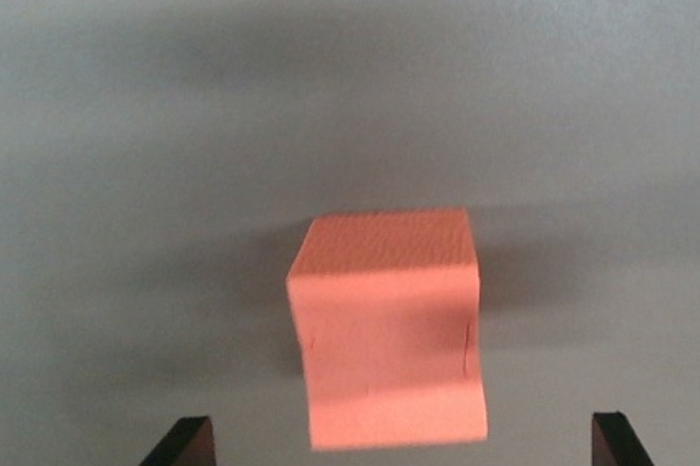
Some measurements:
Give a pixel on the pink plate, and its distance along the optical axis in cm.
Not in frame

